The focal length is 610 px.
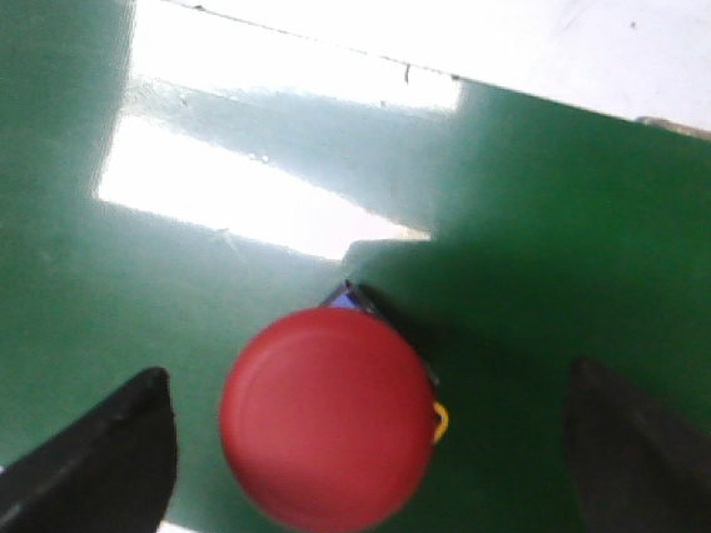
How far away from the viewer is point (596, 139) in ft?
0.578

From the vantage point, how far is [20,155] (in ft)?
0.626

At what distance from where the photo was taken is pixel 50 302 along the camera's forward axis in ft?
0.623

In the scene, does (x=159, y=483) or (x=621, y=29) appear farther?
(x=621, y=29)

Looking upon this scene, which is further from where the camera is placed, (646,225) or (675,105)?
(675,105)

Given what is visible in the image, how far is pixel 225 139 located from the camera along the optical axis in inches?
7.29

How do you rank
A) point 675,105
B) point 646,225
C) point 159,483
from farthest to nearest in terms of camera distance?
point 675,105 → point 646,225 → point 159,483

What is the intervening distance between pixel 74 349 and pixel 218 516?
66 millimetres

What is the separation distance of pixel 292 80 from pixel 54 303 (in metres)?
0.098

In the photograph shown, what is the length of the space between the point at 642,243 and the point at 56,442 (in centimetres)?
15.4

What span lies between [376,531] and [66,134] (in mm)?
150

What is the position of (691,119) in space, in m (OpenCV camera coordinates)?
(0.132, -0.058, 0.240)

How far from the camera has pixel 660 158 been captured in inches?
6.89

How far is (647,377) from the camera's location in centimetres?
17.6

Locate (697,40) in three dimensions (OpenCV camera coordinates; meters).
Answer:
(0.136, -0.090, 0.241)

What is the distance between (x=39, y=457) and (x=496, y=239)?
13.0 centimetres

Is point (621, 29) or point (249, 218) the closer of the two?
point (249, 218)

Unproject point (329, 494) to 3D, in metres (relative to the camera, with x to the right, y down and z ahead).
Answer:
(-0.004, 0.034, 0.095)

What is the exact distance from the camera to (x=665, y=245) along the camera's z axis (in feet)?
0.574

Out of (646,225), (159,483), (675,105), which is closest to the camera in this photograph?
(159,483)

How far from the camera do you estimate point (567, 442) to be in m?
0.121

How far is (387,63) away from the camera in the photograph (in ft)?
0.594

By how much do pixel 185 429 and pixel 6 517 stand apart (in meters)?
0.119
